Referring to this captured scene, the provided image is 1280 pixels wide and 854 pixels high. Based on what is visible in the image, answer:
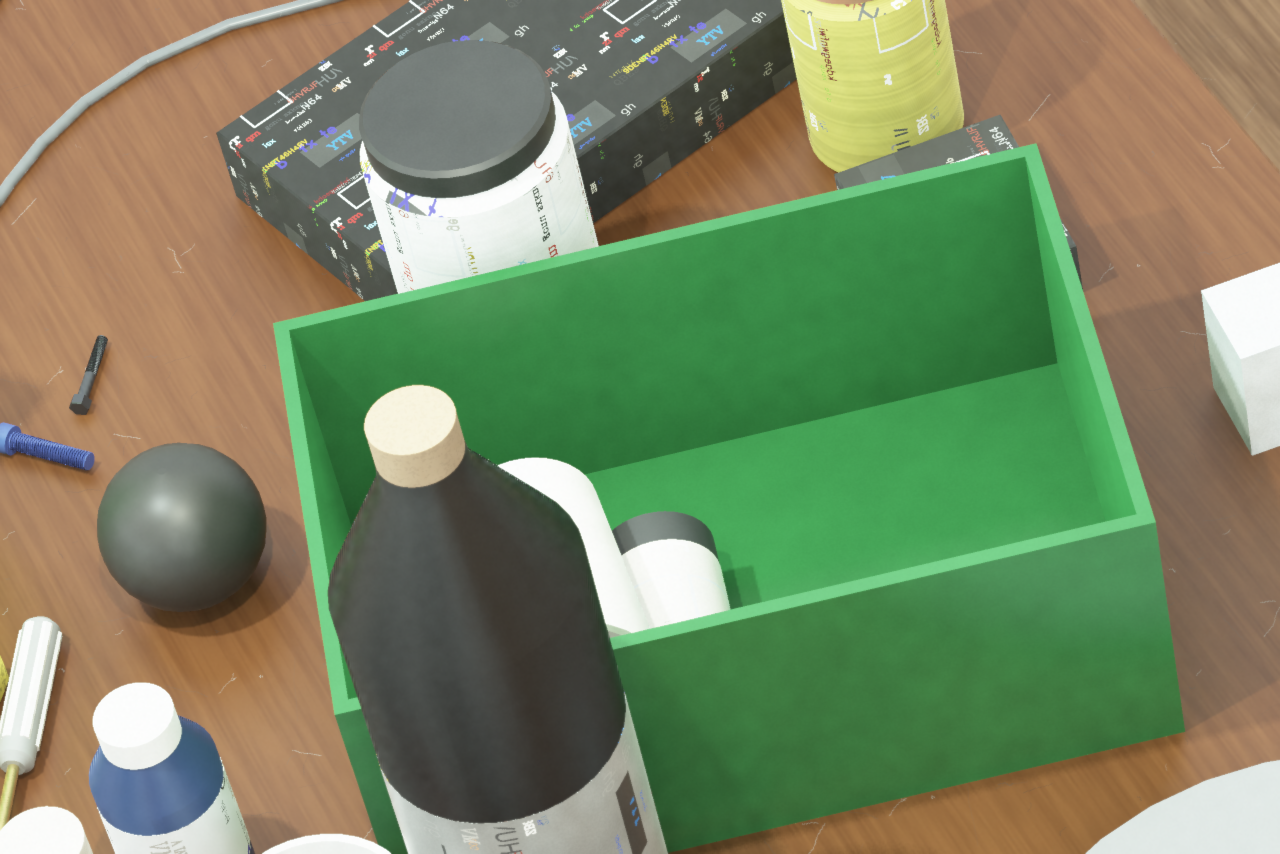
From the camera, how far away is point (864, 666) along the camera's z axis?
72.61 inches

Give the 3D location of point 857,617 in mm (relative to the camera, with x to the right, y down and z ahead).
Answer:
(78, 68, 1824)

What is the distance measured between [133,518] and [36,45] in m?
0.358

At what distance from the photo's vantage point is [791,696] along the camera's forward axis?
6.069 feet

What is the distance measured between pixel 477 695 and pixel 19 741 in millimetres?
351

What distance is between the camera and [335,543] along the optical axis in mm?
1932

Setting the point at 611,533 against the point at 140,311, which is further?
the point at 140,311

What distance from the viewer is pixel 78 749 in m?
1.985

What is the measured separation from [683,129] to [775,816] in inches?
14.26

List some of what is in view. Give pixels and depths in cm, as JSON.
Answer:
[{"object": "bottle", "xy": [483, 653], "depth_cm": 166.8}]

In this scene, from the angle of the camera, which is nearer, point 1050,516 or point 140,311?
point 1050,516

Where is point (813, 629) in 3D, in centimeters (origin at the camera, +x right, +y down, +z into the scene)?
(6.2, 7.2, 182.5)

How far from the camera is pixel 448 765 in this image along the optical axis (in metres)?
1.706

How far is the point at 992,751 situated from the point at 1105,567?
0.102 metres

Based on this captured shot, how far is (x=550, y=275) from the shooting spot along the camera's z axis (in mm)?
1951

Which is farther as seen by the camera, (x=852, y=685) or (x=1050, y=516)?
(x=1050, y=516)

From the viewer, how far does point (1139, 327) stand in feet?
6.697

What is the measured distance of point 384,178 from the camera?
1.965 m
